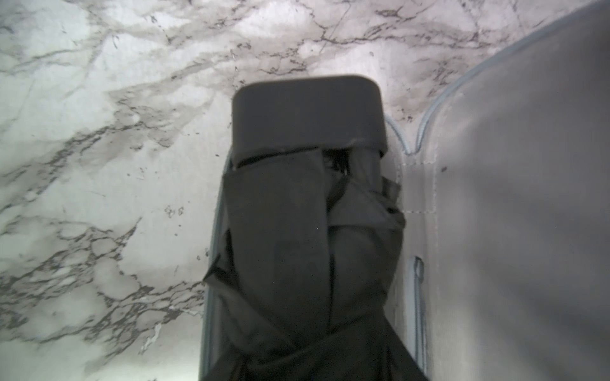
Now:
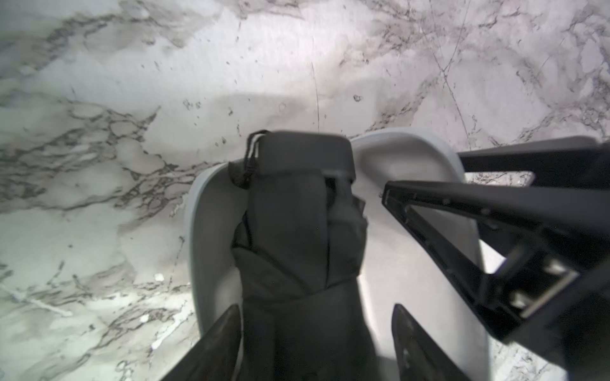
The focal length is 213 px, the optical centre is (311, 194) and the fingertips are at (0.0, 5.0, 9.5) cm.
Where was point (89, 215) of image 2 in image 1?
[60, 349]
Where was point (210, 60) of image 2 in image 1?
[198, 155]
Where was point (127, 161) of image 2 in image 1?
[103, 284]
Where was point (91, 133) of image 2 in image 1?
[74, 254]
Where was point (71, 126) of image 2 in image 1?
[58, 248]
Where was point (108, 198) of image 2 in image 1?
[80, 330]
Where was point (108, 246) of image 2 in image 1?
out of view
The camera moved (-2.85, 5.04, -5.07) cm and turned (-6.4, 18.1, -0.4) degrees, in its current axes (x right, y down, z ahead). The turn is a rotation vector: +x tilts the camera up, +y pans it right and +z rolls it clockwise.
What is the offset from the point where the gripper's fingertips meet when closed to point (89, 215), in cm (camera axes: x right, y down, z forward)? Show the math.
Match in image 1: (60, 349)
Lens distortion: small
Corrected for the turn = (60, 349) rotated by (6.4, -18.1, 0.4) degrees = (-158, 396)
Disparity in x = -158 - 89 = -247 px
Pixels from centre = -158 - 311 = -469 px
Depth = (focal length * move right - pixels from centre * move ahead) / disparity = (213 * (-2.85) - (-469) * (-5.07)) / (-247) = (-607.05 - 2377.83) / (-247) = -2984.88 / (-247) = 12.1 cm
Right of the camera = (x - centre x) * depth / focal length = (89 - 311) * 12.1 / 213 = -12.6 cm
Down from the camera = (y - centre y) * depth / focal length = (215 - 194) * 12.1 / 213 = 1.2 cm
Offset = (right, down, depth) - fingertips = (-12.6, 1.2, 12.1) - (0.0, 5.0, 9.5) = (-12.6, -3.8, 2.6) cm
Between the fingers? no
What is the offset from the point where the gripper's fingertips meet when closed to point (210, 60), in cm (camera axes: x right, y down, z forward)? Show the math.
Match in image 1: (198, 155)
Lens distortion: small
Corrected for the turn = (198, 155) rotated by (6.4, -18.1, 0.4) degrees = (84, 114)
Disparity in x = 84 - 210 = -126 px
Pixels from centre = 84 - 311 = -227 px
Depth = (focal length * move right - pixels from centre * move ahead) / disparity = (213 * (-2.85) - (-227) * (-5.07)) / (-126) = (-607.05 - 1150.89) / (-126) = -1757.94 / (-126) = 14.0 cm
Right of the camera: about -6.6 cm
Down from the camera: about -8.3 cm
Offset = (right, down, depth) - fingertips = (-6.6, -8.3, 14.0) - (0.0, 5.0, 9.5) = (-6.6, -13.3, 4.5) cm
Between the fingers? no
